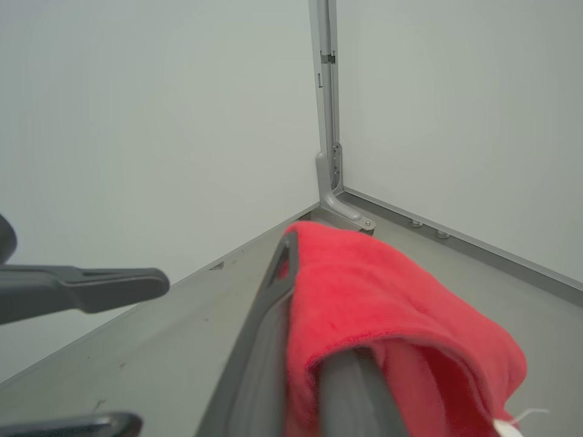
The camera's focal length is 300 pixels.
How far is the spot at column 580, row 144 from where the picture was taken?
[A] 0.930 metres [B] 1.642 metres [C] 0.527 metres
[C]
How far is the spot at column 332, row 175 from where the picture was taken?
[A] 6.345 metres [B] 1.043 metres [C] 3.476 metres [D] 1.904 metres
[B]
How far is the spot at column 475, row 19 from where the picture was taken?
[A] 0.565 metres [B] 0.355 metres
[A]
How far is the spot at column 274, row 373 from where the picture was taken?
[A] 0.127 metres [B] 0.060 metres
[B]
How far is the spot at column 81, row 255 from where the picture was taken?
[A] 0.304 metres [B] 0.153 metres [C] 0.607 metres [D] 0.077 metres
[C]
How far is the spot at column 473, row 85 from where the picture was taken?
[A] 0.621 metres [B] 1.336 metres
[A]
